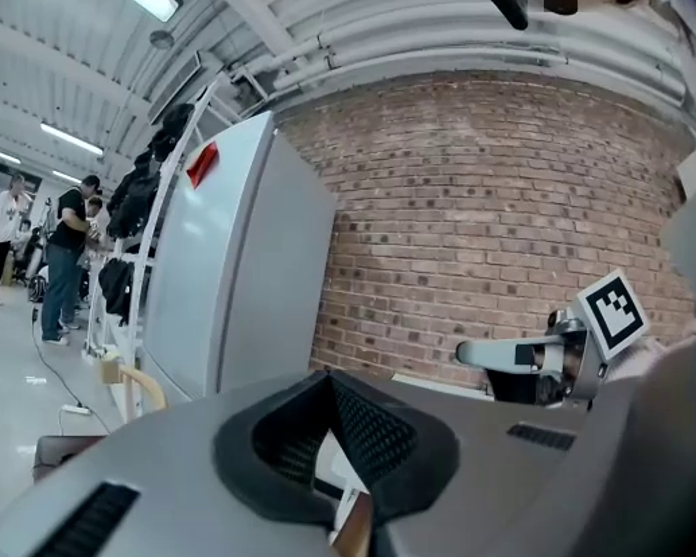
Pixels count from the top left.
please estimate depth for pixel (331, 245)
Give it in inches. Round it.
41 inches.
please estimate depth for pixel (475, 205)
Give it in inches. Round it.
31 inches.
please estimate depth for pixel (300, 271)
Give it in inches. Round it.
30 inches.
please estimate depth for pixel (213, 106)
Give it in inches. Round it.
29 inches.
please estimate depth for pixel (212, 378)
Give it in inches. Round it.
16 inches.
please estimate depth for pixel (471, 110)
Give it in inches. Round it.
33 inches.
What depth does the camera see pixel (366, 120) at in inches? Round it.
42 inches.
